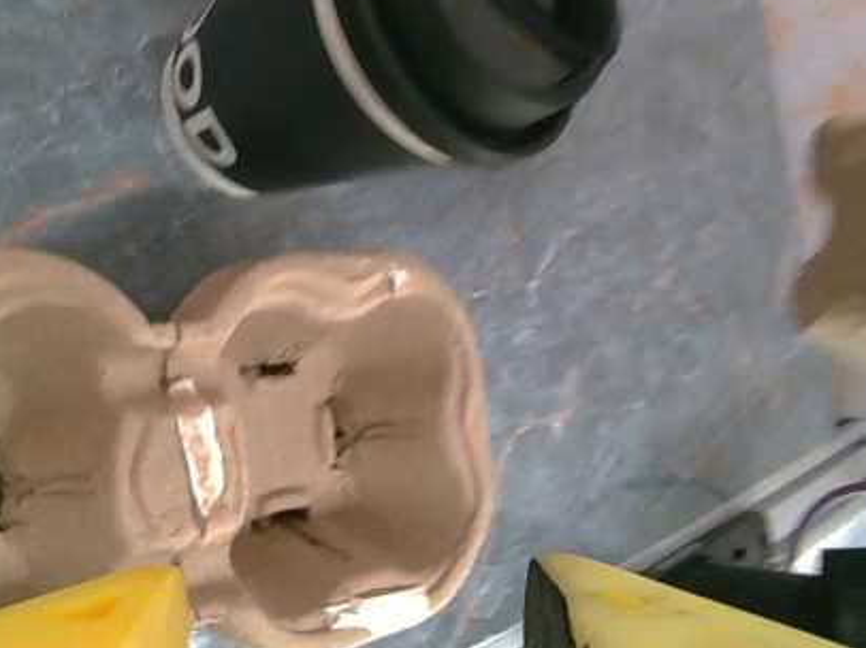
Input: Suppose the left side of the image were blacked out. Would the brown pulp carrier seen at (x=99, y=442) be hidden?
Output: Yes.
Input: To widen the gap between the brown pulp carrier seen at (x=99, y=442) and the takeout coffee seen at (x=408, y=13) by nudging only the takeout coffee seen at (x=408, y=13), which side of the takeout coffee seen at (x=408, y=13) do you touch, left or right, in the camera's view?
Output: Left.
